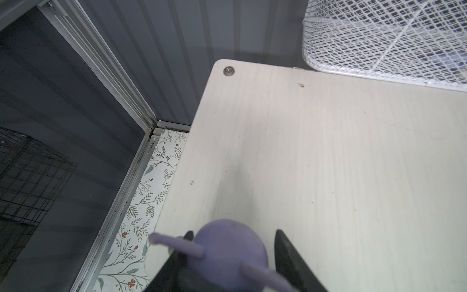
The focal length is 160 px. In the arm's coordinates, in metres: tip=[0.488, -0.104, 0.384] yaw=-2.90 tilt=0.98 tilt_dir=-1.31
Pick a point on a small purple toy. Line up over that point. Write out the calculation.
Small purple toy: pixel (232, 273)
Going straight down, the gripper lands at: (232, 240)
Offset right in the picture ≈ 0.001 m
Offset up in the picture ≈ -0.012 m
Picture right, in the arm's axes = (cos(yaw), sin(yaw)) = (cos(-2.90), sin(-2.90)) = (-0.971, -0.239)
Picture up, in the arm's axes = (-sin(yaw), cos(yaw)) = (0.239, -0.971)
Move = offset right × picture right + offset up × picture up = 0.001 × (-0.971, -0.239) + (-0.012) × (0.239, -0.971) = (-0.004, 0.011) m
Goal = tip + move = (0.488, -0.104) + (-0.004, 0.011) = (0.484, -0.093) m
Length of the move = √((-0.004)² + 0.011²) = 0.012 m
Lined up already (within 0.02 m)? 0.012 < 0.02, so yes
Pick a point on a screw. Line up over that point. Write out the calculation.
Screw: pixel (229, 71)
Going straight down, the gripper lands at: (232, 240)
Offset right in the picture ≈ -0.003 m
Offset up in the picture ≈ 0.153 m
Picture right, in the arm's axes = (cos(yaw), sin(yaw)) = (cos(-2.90), sin(-2.90)) = (-0.971, -0.239)
Picture up, in the arm's axes = (-sin(yaw), cos(yaw)) = (0.239, -0.971)
Move = offset right × picture right + offset up × picture up = -0.003 × (-0.971, -0.239) + 0.153 × (0.239, -0.971) = (0.039, -0.148) m
Goal = tip + move = (0.488, -0.104) + (0.039, -0.148) = (0.527, -0.252) m
Length of the move = √(0.039² + (-0.148)²) = 0.153 m
Lined up already (within 0.02 m)? 0.153 ≥ 0.02, so no
